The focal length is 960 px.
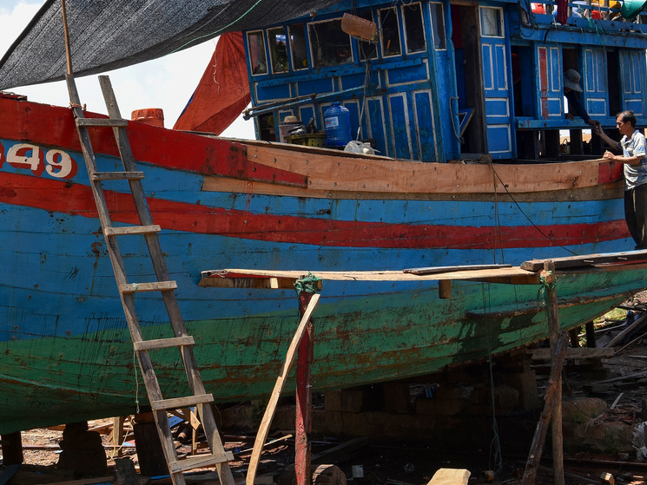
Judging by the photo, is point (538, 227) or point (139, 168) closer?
point (139, 168)

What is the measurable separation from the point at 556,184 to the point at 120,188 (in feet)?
18.1

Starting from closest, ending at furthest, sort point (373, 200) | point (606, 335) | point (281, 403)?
point (373, 200) < point (281, 403) < point (606, 335)

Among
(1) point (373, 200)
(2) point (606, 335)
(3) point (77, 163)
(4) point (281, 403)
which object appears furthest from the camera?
(2) point (606, 335)

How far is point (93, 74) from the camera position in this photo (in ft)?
32.4

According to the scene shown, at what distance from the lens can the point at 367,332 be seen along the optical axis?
892cm

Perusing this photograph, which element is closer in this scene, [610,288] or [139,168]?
[139,168]

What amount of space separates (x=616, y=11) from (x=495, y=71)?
3.41m

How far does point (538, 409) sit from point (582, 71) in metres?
4.40

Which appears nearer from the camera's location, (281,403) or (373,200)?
(373,200)

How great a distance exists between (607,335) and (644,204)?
5077 millimetres

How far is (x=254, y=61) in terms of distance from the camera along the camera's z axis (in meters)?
11.2

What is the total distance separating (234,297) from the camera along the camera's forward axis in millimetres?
7695

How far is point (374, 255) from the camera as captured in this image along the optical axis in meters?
8.77

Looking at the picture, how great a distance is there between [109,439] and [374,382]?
3194mm

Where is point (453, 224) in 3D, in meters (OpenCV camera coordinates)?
(1.27, -0.19, 9.59)

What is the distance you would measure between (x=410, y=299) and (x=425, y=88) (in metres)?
2.38

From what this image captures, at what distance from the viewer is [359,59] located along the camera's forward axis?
10.5 meters

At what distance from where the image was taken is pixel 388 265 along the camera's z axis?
8.94 m

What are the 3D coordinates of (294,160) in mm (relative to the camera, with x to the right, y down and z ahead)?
(-238, -677, 7830)

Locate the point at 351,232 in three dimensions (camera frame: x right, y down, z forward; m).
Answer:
(0.24, -0.10, 8.50)

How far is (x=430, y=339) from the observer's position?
9694mm

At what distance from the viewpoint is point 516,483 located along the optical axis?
29.9ft
